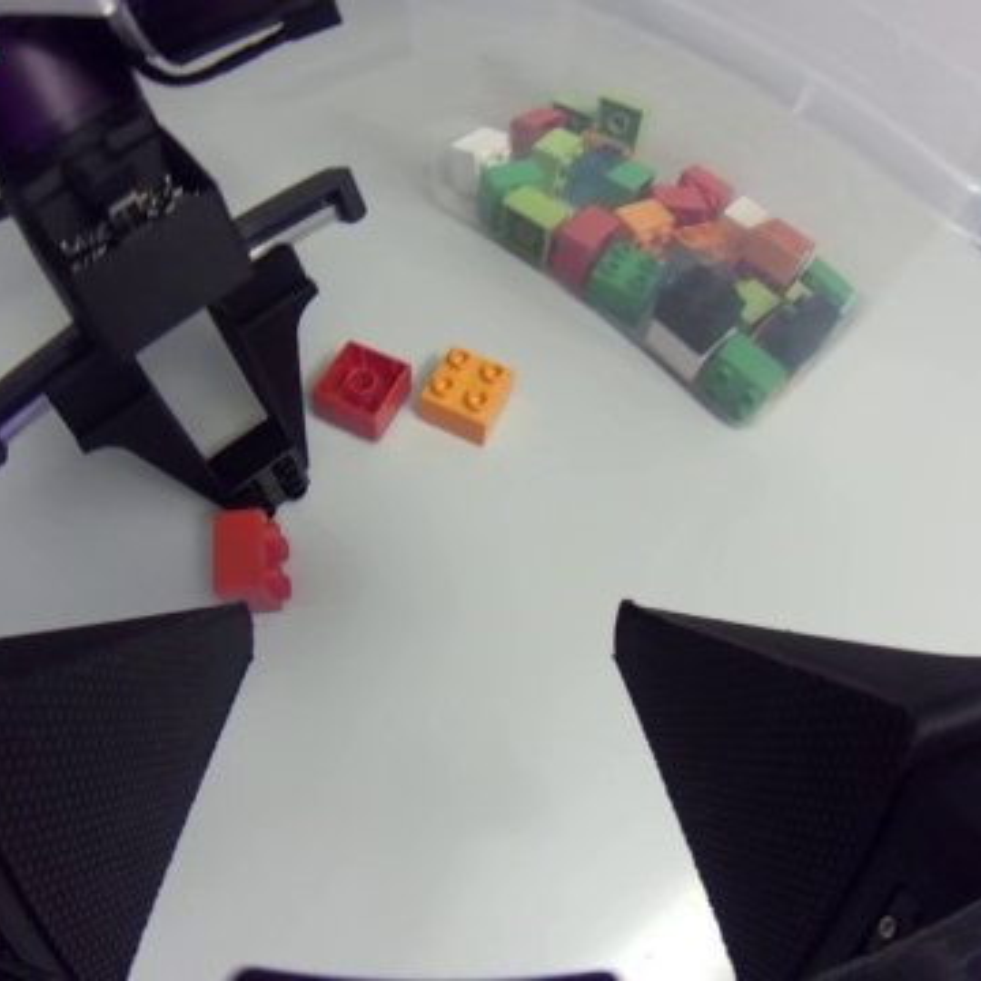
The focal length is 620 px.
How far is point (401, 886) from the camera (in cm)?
18.4
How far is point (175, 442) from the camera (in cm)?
20.2
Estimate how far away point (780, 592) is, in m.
0.24
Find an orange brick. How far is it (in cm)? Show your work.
Location: (461, 396)
Opposite edges: (447, 431), (482, 357)
Apparent size = √((482 − 447)² + (431 − 357)²) = 82 px
Physical size ≈ 3.6 cm
Distance = focal length × physical size / apparent size = 620 × 3.6 / 82 = 27.2 cm
